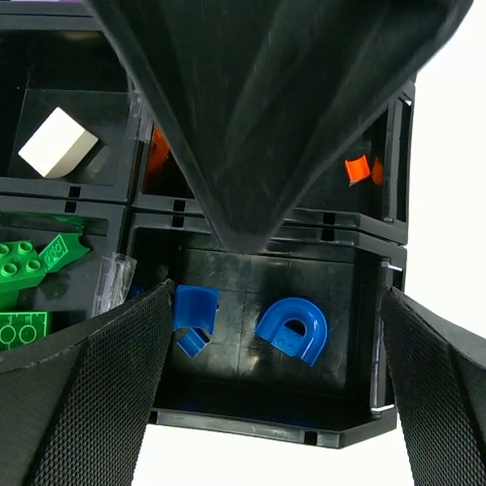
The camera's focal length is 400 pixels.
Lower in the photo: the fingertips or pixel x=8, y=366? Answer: pixel x=8, y=366
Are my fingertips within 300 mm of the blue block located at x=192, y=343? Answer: yes
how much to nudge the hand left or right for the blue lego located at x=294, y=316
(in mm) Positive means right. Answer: 7
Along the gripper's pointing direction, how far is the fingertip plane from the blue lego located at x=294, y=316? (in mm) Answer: 59
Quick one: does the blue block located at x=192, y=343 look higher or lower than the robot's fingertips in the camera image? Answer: lower
